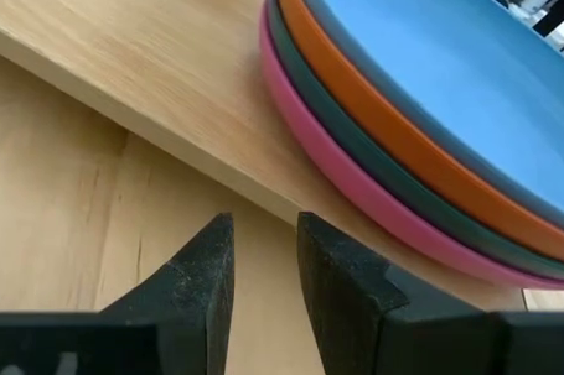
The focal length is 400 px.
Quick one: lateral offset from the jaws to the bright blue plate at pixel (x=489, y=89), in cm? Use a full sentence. The off-center distance of the bright blue plate at pixel (x=489, y=89) from the gripper centerline is 14.1 cm to the right.
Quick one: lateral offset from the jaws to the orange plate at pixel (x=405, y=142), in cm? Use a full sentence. The off-center distance of the orange plate at pixel (x=405, y=142) from the gripper centerline is 4.1 cm to the right.
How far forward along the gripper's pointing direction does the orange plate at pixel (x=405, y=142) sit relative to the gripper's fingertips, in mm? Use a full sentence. Along the gripper's pointing direction, the orange plate at pixel (x=405, y=142) lies ahead of the fingertips by 18 mm.
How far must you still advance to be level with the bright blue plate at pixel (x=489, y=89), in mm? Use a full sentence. Ignoring sideways offset, the bright blue plate at pixel (x=489, y=89) is ahead of the fingertips along the tool axis by 140 mm.
